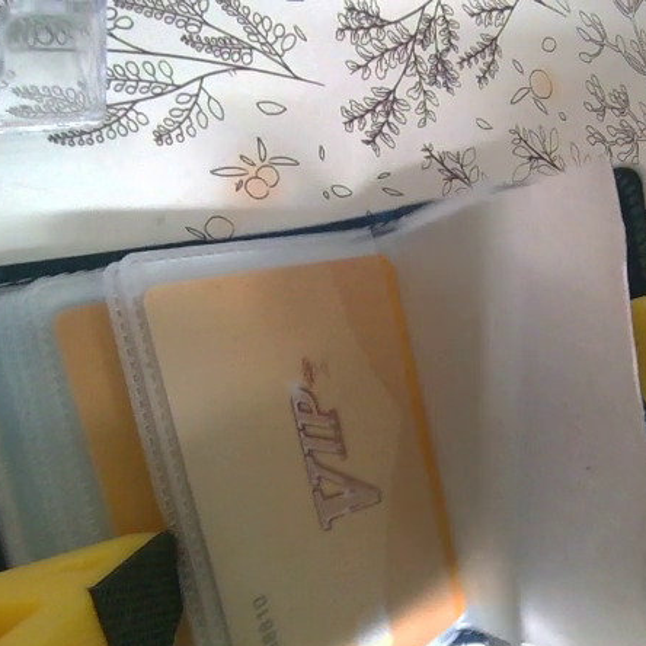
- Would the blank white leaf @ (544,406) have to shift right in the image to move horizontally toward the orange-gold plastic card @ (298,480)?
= no
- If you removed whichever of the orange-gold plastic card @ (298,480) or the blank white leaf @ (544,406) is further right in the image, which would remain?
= the orange-gold plastic card
